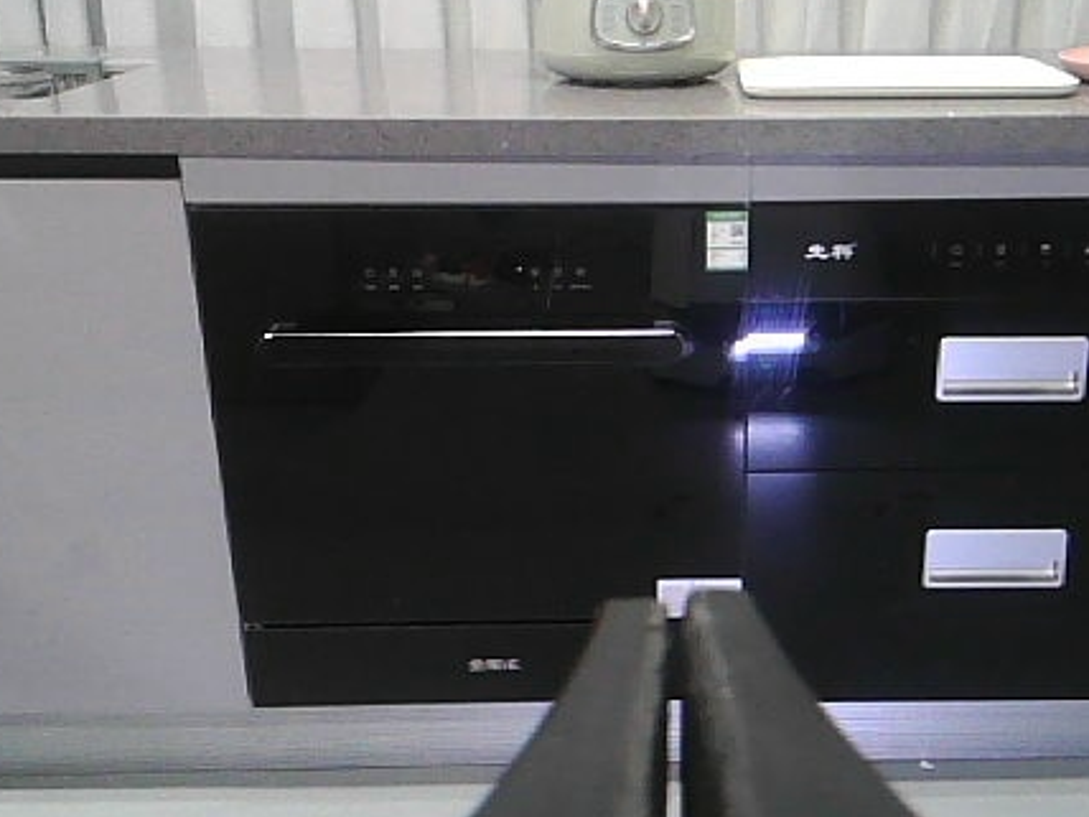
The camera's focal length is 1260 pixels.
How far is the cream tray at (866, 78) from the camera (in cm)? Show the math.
Physical size ≈ 38.8 cm
Edge pixels: (739, 78), (1077, 78)
Size in pixels = 1077 - 739 = 338 px
Distance from the camera = focal length × physical size / size in pixels = 1260 × 38.8 / 338 = 144.6 cm
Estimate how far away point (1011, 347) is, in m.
1.320
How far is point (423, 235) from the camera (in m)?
1.320
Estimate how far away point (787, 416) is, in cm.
133.9
